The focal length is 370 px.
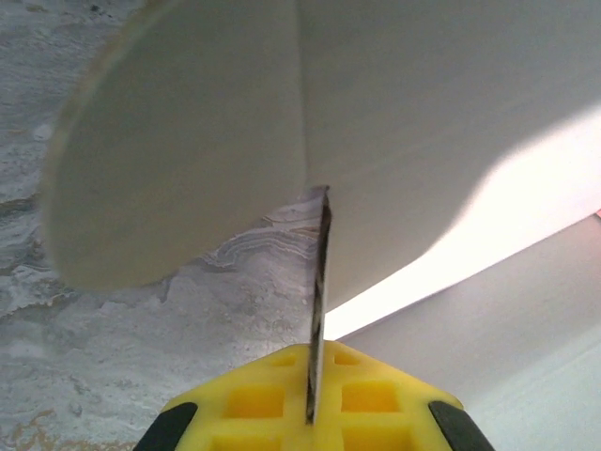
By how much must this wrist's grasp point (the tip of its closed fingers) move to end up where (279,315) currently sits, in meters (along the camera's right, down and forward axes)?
(-0.015, 0.012, 0.101)

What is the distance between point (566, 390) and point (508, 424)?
1.43 inches

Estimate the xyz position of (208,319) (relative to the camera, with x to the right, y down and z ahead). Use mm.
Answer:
(-50, 48, 190)

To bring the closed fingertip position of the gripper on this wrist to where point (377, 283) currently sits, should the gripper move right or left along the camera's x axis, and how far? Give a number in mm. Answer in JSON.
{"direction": "right", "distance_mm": 36}

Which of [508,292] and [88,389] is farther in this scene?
[508,292]

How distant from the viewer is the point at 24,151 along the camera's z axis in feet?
0.657

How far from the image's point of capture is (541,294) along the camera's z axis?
0.654 feet

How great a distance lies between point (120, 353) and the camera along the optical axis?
182 mm

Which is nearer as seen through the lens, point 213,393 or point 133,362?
point 213,393

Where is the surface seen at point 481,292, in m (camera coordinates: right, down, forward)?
(0.096, 0.036, 0.200)

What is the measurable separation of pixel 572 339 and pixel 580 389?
24 millimetres

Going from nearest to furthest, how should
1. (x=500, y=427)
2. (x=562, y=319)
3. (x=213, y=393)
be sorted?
1. (x=213, y=393)
2. (x=500, y=427)
3. (x=562, y=319)

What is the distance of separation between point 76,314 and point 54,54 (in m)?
0.153

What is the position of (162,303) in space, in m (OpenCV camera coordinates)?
(-0.073, 0.040, 0.189)

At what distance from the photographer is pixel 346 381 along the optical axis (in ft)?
0.232

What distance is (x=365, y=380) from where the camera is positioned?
71mm

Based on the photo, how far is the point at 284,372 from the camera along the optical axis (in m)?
0.074

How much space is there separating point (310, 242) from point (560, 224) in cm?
14.4

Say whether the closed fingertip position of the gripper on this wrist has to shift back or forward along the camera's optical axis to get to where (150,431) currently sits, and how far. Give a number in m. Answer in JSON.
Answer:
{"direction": "back", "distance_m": 0.037}

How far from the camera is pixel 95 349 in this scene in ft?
0.595

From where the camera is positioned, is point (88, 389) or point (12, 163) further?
point (12, 163)

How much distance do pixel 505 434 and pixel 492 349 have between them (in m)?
0.039

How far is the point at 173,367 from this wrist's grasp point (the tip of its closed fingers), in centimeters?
11.8

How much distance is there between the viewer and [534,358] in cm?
18.6

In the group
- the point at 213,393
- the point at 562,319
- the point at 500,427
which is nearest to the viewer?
the point at 213,393

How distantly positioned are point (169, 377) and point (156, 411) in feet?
0.054

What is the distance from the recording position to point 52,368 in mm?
177
